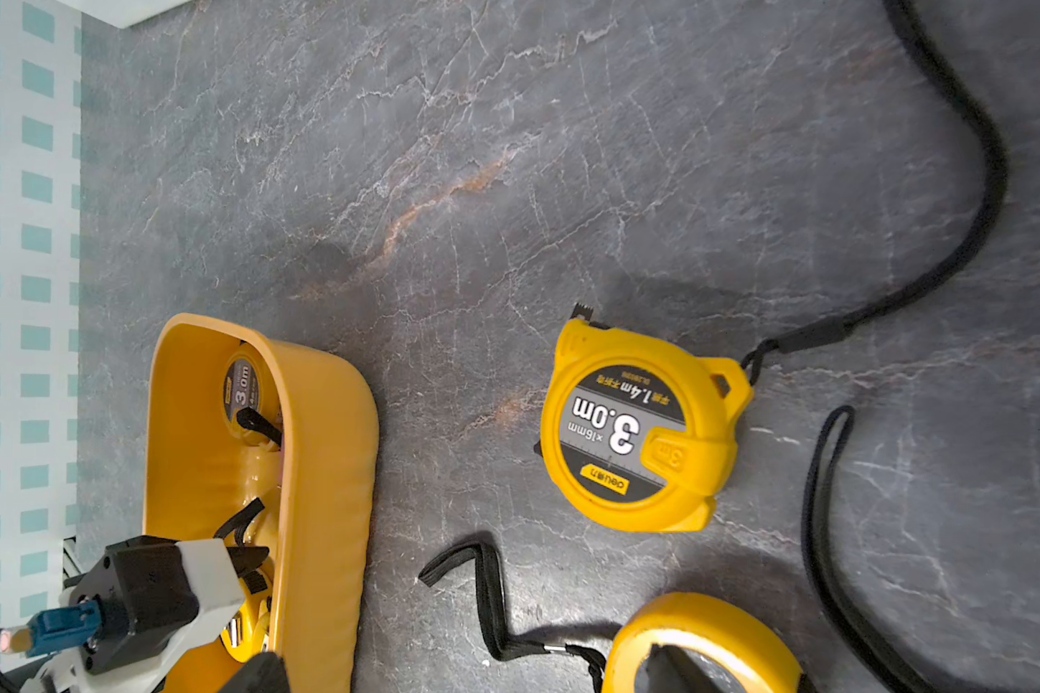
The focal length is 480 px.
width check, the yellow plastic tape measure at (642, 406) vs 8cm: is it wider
No
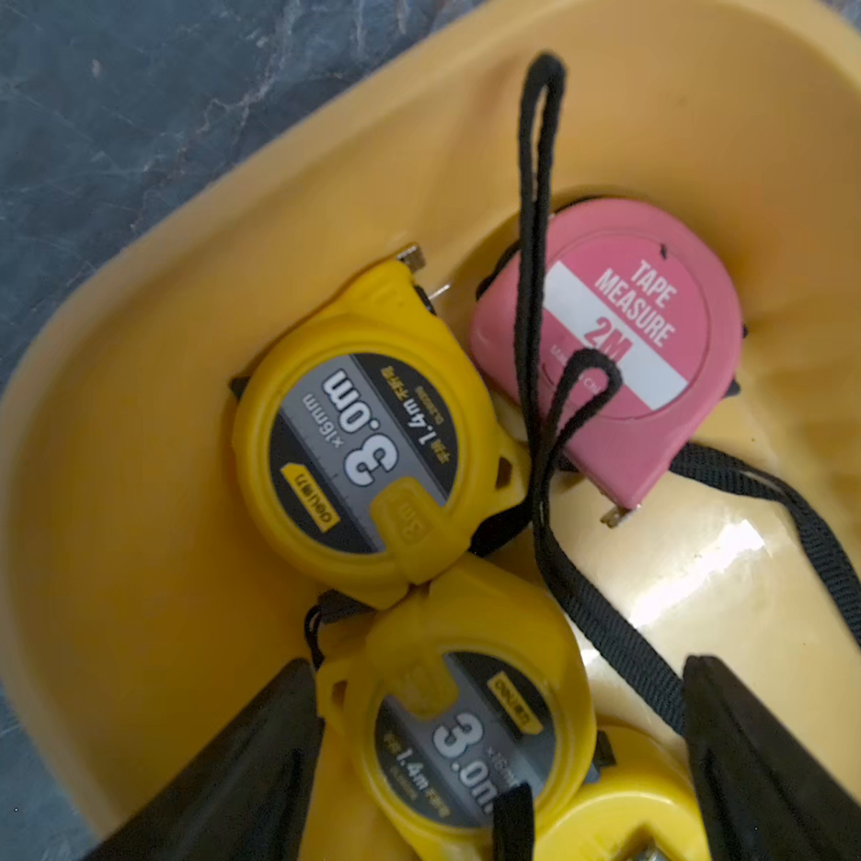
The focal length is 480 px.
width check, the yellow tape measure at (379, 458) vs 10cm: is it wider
No
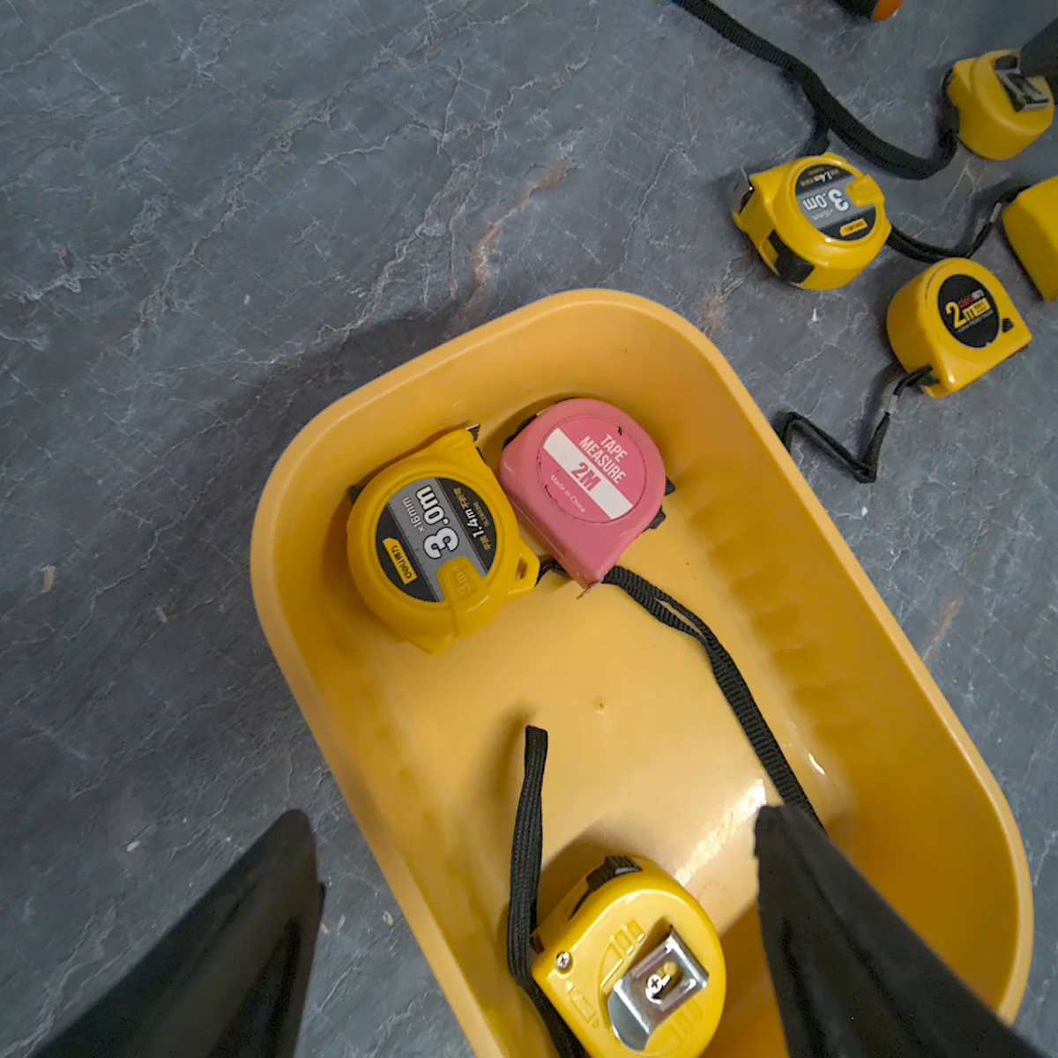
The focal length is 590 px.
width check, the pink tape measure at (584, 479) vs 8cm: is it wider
No
